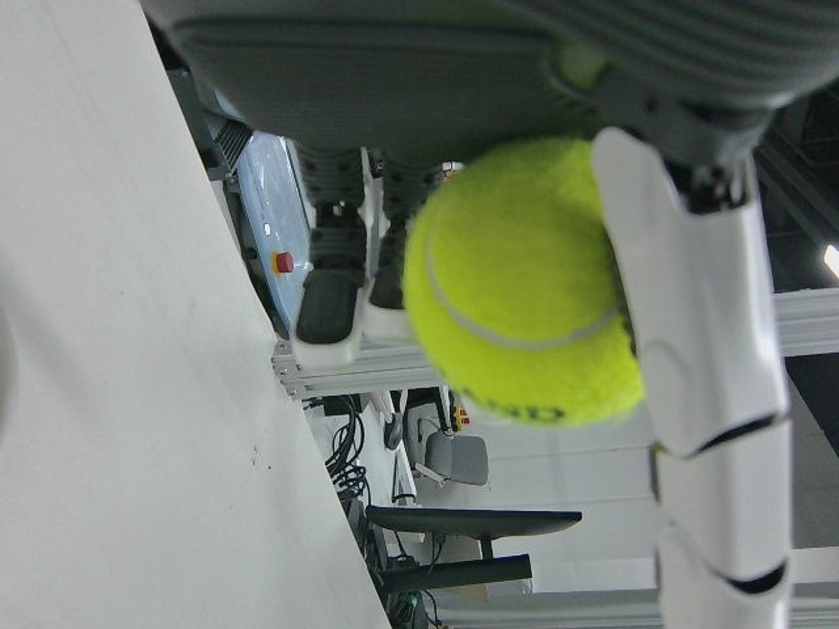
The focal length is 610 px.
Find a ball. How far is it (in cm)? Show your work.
Position in the image: (514, 300)
Edges: (483, 156), (541, 424)
Size in pixels = sqrt((541 - 483)^2 + (424 - 156)^2) = 274 px
Actual size: about 4.6 cm
Depth = focal length * actual size / size in pixels = 610 * 4.6 / 274 = 10.2 cm
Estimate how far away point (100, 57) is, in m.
0.420
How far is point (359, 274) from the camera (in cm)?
16.6
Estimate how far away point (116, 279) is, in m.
0.414
